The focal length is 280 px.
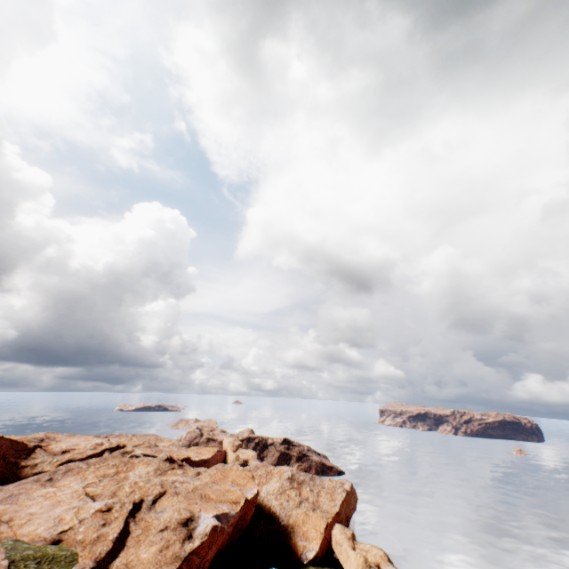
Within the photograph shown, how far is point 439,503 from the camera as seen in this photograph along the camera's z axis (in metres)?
73.4

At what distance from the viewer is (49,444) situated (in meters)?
67.6

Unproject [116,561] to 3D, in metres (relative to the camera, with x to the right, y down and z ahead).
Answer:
(-17.46, 28.85, 29.64)

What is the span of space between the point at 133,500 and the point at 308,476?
130 ft

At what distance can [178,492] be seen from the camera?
42156 mm

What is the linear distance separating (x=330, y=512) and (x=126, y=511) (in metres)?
34.6

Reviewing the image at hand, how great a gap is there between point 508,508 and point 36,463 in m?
110

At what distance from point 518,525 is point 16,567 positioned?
3546 inches

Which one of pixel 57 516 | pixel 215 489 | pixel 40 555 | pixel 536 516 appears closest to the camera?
pixel 40 555

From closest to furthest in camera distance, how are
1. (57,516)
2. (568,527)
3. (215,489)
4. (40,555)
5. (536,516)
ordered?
(40,555) → (57,516) → (215,489) → (568,527) → (536,516)

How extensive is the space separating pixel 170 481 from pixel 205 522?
1641 cm

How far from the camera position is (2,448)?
173ft

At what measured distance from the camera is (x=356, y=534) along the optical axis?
2208 inches

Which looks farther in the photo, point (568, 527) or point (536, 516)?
point (536, 516)

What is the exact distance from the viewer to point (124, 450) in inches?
2505

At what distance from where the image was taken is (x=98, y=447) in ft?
227

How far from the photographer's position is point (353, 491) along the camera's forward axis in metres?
60.5

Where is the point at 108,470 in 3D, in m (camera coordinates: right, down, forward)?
(-32.53, 34.33, 52.44)

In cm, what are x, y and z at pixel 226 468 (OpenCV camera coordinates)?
(-1249, 3938, 6103)

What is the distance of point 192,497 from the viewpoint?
42719mm

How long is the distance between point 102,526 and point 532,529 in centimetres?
8503

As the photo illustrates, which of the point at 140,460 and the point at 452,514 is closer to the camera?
the point at 140,460

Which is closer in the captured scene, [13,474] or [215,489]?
[215,489]
